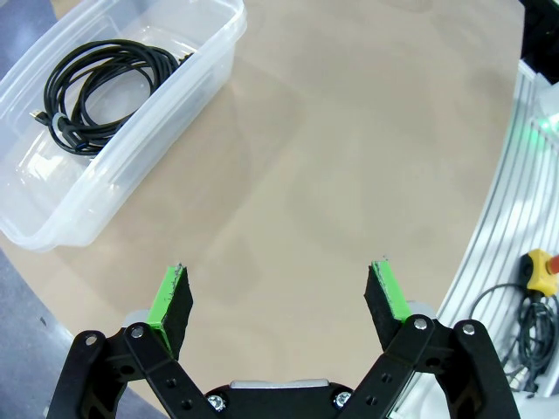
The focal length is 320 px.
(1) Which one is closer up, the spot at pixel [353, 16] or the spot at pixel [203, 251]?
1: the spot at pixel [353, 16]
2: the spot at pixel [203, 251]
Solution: 2
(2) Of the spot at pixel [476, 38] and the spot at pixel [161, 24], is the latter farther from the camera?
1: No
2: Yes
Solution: 1
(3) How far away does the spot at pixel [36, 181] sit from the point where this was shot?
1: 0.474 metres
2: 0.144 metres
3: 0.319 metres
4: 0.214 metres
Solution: 3
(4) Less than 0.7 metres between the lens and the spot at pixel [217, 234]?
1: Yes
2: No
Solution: 1
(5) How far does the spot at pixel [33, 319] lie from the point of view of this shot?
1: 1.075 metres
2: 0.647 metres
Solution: 1
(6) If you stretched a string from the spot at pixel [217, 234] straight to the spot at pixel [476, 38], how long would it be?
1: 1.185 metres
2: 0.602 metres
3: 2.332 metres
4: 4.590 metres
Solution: 2
